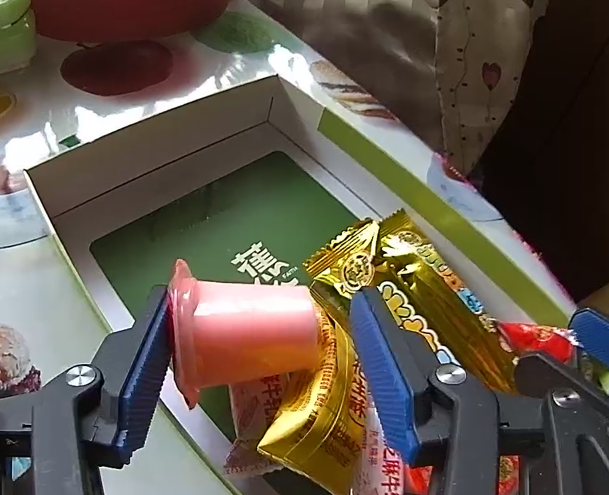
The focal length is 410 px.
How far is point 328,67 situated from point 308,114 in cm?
10.9

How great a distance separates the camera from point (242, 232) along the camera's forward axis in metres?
0.191

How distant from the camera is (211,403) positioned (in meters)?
0.143

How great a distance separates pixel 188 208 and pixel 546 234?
89.5cm

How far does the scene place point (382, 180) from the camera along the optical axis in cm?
20.5

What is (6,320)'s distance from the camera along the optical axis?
13.6cm

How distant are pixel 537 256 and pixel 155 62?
29.3 cm

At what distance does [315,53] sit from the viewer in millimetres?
314

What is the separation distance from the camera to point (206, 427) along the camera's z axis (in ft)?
0.450

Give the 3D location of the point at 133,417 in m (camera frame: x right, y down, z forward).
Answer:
(-0.033, 0.036, 0.074)

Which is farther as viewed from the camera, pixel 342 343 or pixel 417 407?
pixel 342 343

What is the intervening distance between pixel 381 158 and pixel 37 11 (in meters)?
0.275

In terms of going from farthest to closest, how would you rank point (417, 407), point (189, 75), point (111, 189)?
point (189, 75)
point (111, 189)
point (417, 407)

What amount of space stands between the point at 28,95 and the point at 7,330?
164 mm

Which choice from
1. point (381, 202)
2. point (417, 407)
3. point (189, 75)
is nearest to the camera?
point (417, 407)

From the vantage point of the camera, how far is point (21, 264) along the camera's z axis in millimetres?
152

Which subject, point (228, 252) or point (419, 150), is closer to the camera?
point (228, 252)

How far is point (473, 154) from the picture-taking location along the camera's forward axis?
0.548 meters

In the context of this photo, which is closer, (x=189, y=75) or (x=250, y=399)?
(x=250, y=399)

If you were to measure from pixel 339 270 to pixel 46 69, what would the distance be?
0.243m

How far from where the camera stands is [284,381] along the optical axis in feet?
0.419

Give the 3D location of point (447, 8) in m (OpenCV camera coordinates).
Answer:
(0.199, -0.306, 0.454)

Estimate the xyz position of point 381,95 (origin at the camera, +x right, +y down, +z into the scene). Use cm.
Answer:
(10.8, -20.3, 52.3)
